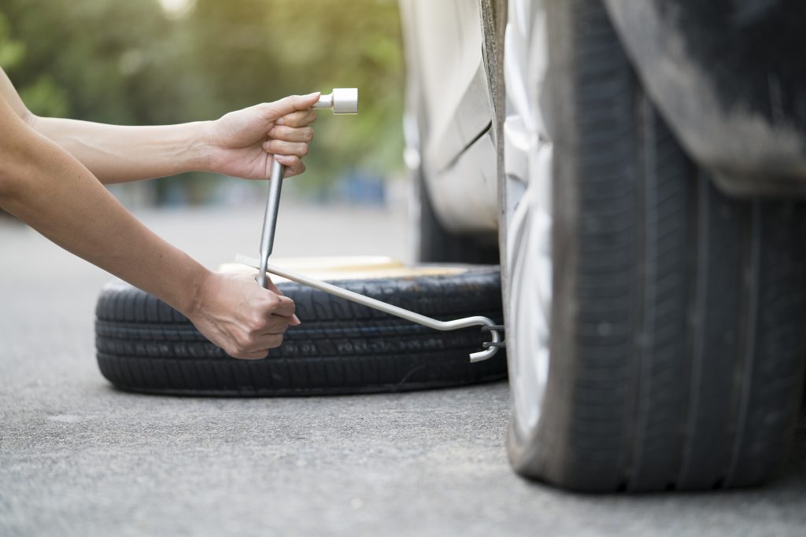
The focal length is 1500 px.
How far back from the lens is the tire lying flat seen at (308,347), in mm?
2095 millimetres.
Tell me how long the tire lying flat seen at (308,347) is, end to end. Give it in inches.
22.4 inches.
